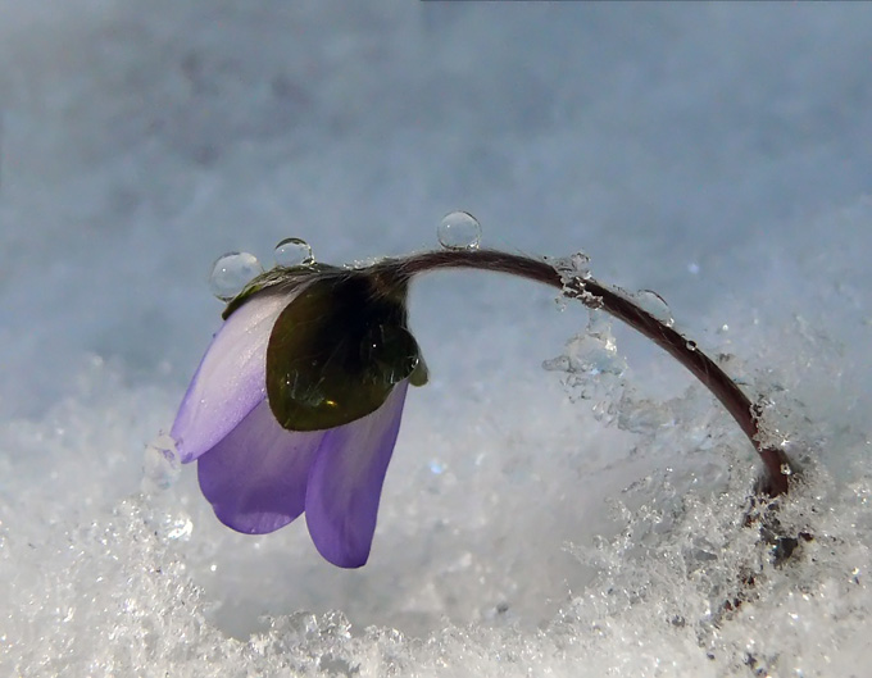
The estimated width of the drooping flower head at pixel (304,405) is 14 mm.
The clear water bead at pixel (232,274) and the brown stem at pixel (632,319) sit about 22 mm from each other.
